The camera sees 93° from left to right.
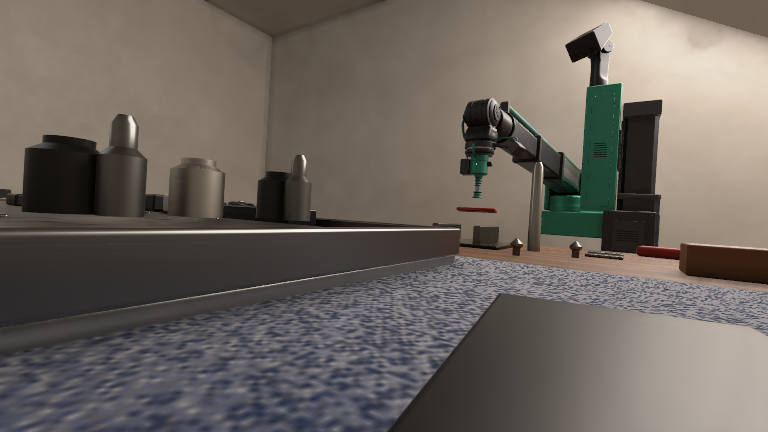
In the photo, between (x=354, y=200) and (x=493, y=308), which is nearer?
(x=493, y=308)

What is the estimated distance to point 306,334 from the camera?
14.4 cm

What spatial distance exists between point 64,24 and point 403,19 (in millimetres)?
2048

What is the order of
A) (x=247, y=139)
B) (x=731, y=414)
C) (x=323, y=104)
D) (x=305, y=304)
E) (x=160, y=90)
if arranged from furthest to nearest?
(x=247, y=139) → (x=323, y=104) → (x=160, y=90) → (x=305, y=304) → (x=731, y=414)

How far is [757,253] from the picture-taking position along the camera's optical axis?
424 mm

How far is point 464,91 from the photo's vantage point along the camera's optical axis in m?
2.288

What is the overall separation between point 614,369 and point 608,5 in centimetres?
234.9

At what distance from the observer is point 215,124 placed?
2.899m

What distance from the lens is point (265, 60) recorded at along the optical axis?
10.707ft

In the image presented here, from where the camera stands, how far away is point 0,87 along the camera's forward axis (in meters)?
1.900

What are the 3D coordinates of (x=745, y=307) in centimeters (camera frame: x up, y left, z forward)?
(-6.3, -24.7, 24.9)

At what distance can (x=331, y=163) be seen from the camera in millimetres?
2879

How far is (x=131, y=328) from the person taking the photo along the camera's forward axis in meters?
0.140

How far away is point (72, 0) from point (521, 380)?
303.8 cm

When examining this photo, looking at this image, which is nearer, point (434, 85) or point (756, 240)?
point (756, 240)

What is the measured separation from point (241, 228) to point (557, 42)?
2302 millimetres

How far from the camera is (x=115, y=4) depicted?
2.302m

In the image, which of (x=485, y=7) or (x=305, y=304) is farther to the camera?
(x=485, y=7)

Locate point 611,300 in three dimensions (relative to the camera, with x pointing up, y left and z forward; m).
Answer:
(-0.057, -0.154, 0.247)

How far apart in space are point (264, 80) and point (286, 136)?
1.887 ft

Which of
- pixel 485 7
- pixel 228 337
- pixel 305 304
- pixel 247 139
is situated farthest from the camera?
pixel 247 139

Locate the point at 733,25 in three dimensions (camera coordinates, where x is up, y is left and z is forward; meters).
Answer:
(0.842, -1.545, 1.610)
